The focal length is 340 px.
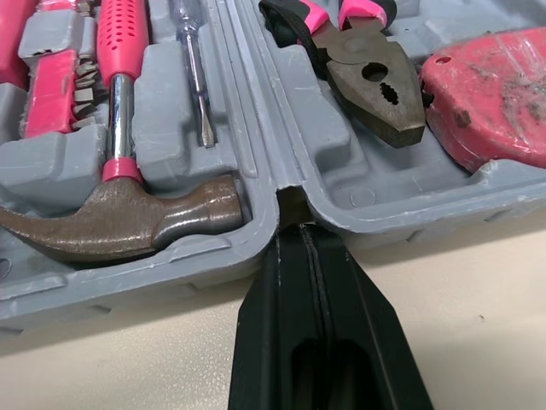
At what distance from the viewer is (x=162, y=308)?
9.9 cm

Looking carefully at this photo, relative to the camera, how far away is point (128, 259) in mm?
89

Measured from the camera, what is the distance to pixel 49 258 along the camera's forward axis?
102 mm

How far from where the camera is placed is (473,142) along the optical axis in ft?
0.335

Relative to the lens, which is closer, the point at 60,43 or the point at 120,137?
the point at 120,137

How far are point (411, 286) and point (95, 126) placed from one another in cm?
11.2

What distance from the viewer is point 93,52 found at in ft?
0.451

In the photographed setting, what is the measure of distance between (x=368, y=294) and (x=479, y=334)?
2.03 inches

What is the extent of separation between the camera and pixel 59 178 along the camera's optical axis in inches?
3.98

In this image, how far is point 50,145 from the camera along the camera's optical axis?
105 mm

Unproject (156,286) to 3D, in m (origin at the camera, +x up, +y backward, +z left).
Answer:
(-0.019, -0.080, 0.028)

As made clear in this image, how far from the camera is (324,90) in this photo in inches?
4.90

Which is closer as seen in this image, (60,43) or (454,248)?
(454,248)

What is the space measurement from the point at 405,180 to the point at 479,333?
0.049m

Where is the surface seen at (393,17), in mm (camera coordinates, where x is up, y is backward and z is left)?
(78, -136, -50)

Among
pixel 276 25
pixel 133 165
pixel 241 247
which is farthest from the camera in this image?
pixel 276 25

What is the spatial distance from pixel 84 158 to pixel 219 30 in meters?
0.068

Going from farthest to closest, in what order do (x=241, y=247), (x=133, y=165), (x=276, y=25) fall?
(x=276, y=25) > (x=133, y=165) > (x=241, y=247)

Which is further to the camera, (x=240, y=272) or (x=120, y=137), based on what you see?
(x=120, y=137)

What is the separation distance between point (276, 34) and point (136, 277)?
10.5 cm

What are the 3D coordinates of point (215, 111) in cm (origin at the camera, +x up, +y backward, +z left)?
(3.1, -10.8, 1.9)

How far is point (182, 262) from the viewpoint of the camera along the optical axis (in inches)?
3.12

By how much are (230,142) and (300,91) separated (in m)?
0.029
